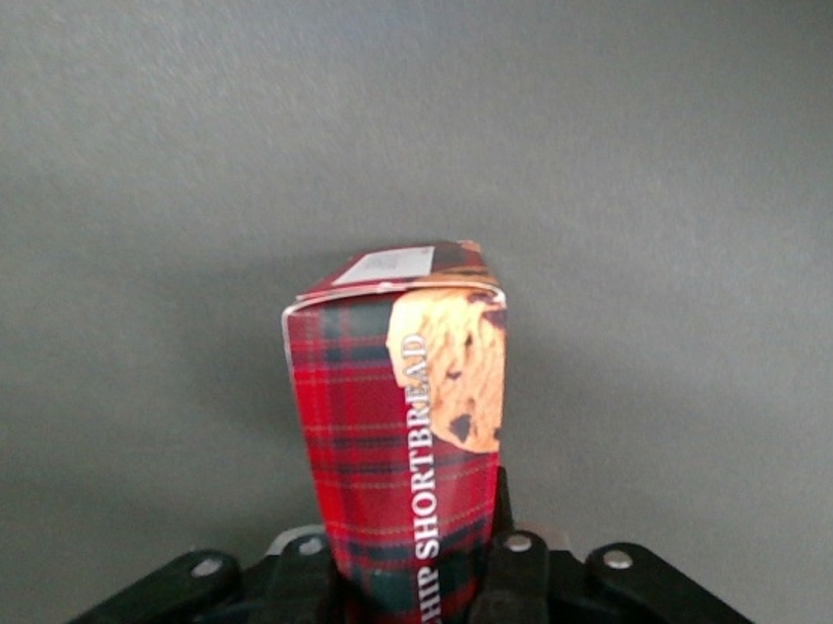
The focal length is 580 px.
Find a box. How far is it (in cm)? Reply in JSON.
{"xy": [396, 341], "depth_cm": 9.3}
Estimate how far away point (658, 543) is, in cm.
20.1
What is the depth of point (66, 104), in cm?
14.6
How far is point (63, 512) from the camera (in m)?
0.161
